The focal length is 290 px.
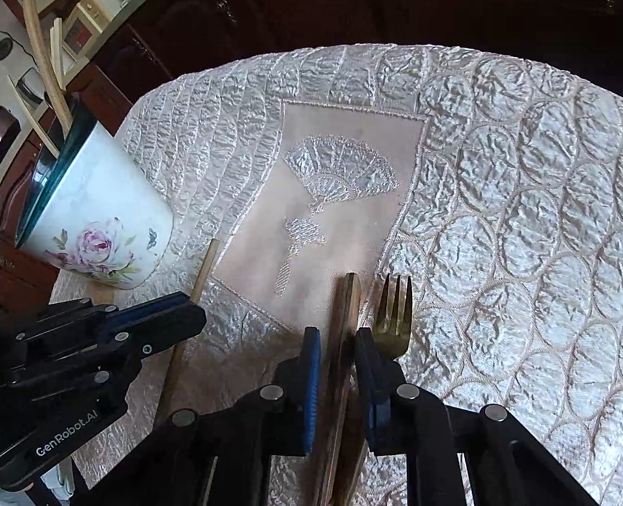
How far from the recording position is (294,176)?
7.04 inches

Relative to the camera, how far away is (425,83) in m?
0.125

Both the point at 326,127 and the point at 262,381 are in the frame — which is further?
the point at 326,127

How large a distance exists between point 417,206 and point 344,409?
10.3 cm

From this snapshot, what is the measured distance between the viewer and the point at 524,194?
0.346 ft

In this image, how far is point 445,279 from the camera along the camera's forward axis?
12.0 centimetres

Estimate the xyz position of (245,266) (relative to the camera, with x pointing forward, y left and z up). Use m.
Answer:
(0.170, 0.039, -0.008)

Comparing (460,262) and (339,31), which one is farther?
(339,31)

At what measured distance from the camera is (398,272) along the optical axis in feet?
0.430

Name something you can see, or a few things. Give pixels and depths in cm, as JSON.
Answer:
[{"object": "darker wooden utensil", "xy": [348, 302], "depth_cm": 13.2}, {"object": "quilted cream cloth", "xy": [536, 223], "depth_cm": 10.3}, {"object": "gold fork", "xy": [393, 322], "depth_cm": 12.2}]

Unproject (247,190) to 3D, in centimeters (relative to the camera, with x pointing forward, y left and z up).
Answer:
(19.4, 4.5, 4.4)

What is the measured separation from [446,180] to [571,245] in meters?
0.072

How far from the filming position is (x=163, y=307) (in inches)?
5.33

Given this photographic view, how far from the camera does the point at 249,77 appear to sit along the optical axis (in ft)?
0.632

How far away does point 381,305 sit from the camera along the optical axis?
0.420ft

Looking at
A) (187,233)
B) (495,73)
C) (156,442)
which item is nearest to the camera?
(156,442)

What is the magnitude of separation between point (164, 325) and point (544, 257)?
0.183 meters

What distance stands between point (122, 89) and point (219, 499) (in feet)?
4.669
